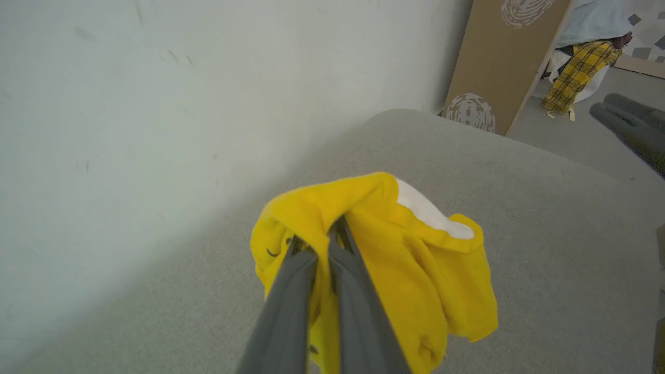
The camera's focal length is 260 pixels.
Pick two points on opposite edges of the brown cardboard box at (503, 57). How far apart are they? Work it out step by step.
Physical span ≈ 24.7 cm
Edges: (462, 46), (542, 69)
Apparent span = √((542 − 462)² + (69 − 46)²) = 83 px
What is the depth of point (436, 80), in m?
0.970
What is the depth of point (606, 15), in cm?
76.9
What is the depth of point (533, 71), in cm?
70.3
